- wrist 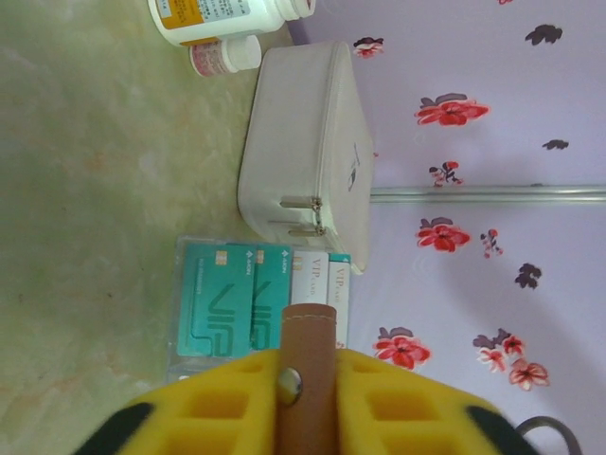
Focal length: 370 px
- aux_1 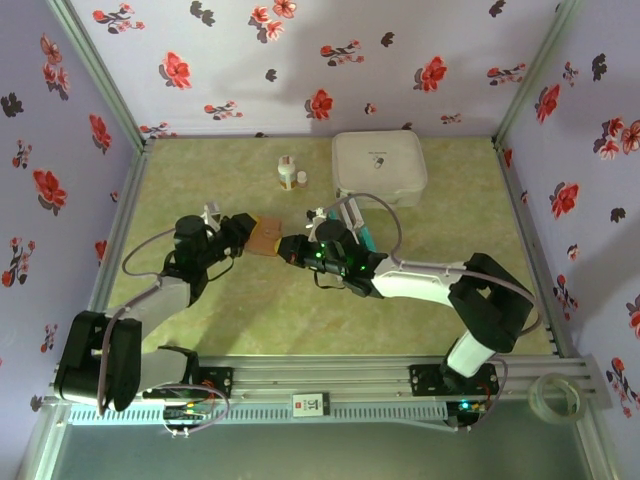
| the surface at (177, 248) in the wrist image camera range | 0.284 meters. |
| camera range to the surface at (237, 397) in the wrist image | 0.066 meters. |
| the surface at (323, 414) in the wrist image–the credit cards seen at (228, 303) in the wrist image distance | 0.230 meters. |
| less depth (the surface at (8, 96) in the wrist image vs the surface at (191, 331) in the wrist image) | The surface at (8, 96) in the wrist image. |
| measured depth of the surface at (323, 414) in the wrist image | 0.067 meters. |
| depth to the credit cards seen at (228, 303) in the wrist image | 0.287 meters. |
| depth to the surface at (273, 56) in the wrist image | 0.416 meters. |
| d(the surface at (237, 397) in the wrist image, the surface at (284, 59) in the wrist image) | 0.406 meters. |
